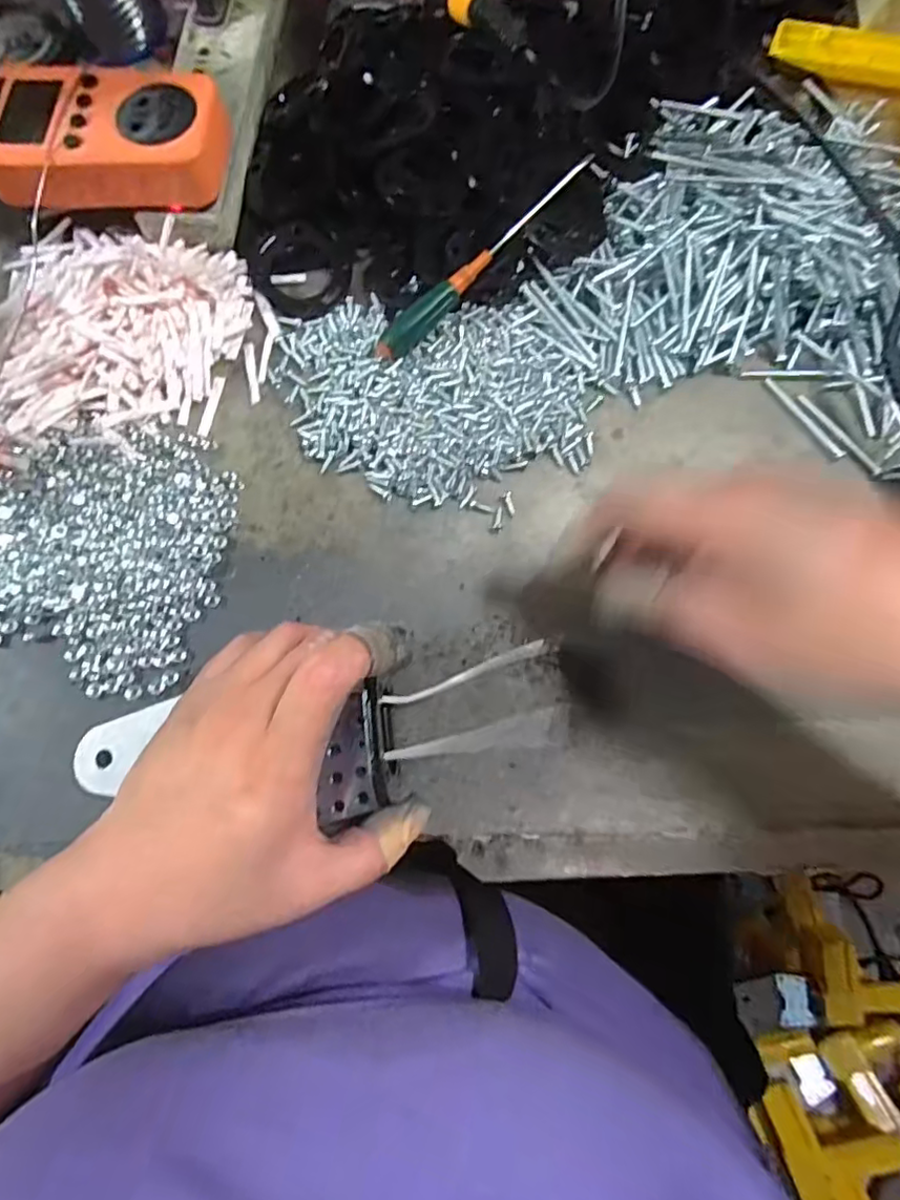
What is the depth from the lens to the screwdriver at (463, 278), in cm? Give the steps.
Edge pixels: (588, 155), (383, 359)
Real size parallel to the image plane ≈ 15.5 cm
Size in pixels = √((588 - 383)² + (359 - 155)²) = 289 px
Focal length ≈ 620 px
Depth = focal length × real size / size in pixels = 620 × 15.5 / 289 = 33.3 cm
